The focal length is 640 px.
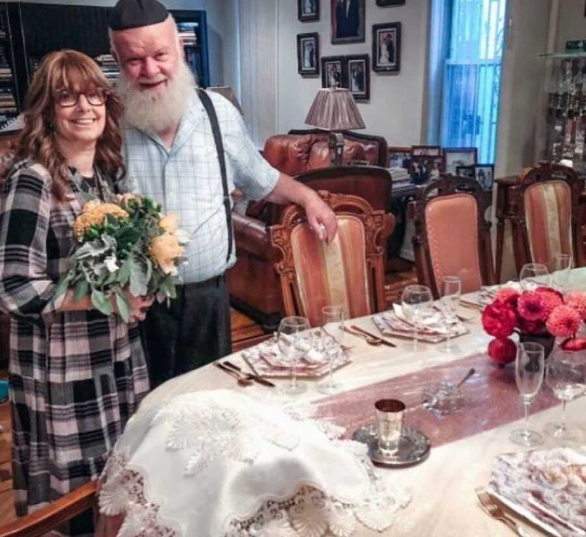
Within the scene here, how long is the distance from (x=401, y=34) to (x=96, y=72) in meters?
3.73

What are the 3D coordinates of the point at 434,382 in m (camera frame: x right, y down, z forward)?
(0.32, 0.26, 1.44)

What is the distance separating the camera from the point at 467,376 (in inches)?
57.7

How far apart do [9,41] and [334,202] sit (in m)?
4.85

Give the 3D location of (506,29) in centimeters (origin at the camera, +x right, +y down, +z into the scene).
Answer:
(127, -141, 379)

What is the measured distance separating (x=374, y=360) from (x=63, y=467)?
86 centimetres

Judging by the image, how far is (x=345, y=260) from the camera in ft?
6.70

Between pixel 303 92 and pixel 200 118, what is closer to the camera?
pixel 200 118

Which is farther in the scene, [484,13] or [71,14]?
[71,14]

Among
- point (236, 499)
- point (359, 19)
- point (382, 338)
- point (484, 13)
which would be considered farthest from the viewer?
point (359, 19)

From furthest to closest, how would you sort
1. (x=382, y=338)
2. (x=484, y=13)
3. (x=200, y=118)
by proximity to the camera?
(x=484, y=13) > (x=200, y=118) > (x=382, y=338)

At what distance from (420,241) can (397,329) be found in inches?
23.4

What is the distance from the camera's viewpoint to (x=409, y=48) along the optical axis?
483 centimetres

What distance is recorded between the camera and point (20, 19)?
563cm

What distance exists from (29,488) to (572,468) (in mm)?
1354

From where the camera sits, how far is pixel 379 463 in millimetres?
1127

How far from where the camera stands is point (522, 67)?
379 centimetres

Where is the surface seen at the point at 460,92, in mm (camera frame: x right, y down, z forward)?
(1229, -1291, 4699)

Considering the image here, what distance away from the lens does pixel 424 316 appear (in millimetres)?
1734

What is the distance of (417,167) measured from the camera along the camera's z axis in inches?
184

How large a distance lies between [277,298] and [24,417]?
2036 mm

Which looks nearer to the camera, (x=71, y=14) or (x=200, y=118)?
(x=200, y=118)

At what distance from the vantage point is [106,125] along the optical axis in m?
1.71
